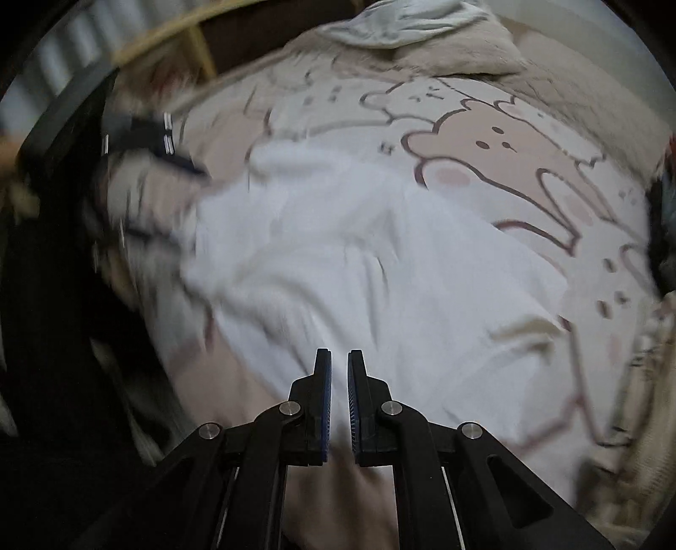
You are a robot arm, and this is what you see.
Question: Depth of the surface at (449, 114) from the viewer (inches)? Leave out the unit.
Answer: 14.7

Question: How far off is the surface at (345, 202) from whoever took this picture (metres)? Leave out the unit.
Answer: 0.283

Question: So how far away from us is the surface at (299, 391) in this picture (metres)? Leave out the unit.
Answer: 0.087

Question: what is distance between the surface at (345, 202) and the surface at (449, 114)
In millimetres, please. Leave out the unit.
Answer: 315

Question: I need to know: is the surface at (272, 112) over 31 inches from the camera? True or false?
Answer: false

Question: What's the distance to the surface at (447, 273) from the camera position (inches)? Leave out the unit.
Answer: 8.9

